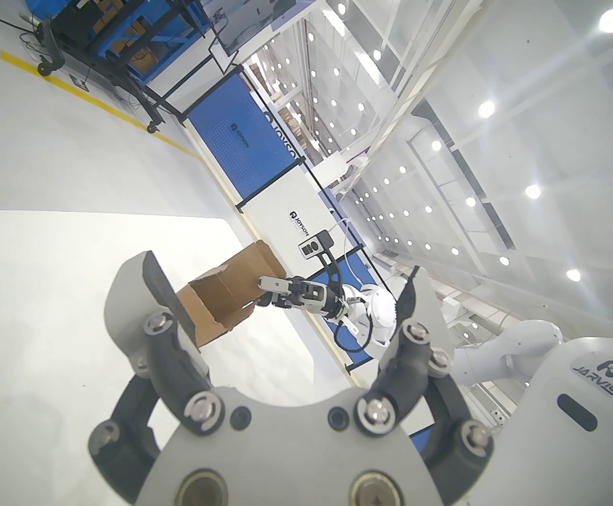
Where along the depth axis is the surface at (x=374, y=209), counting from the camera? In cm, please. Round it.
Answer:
637 centimeters
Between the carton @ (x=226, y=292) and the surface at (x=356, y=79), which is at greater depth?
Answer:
the surface at (x=356, y=79)
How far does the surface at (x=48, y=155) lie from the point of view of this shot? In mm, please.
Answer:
983 millimeters
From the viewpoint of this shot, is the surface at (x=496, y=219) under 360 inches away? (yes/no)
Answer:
yes
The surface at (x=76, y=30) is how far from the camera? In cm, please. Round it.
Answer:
131 centimeters
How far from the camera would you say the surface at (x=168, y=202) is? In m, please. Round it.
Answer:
1.74 meters
